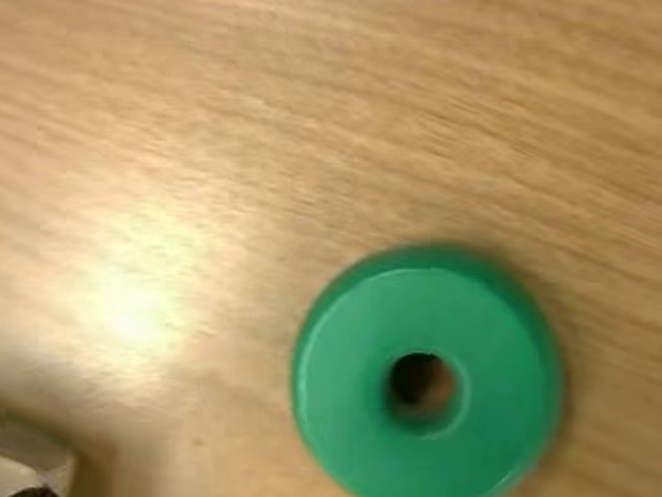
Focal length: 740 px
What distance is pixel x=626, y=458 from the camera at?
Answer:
about 15.9 cm
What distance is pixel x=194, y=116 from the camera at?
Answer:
about 17.7 cm
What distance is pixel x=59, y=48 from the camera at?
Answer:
about 18.3 cm
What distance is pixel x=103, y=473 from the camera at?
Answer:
about 18.5 cm
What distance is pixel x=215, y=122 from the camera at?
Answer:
about 17.6 cm
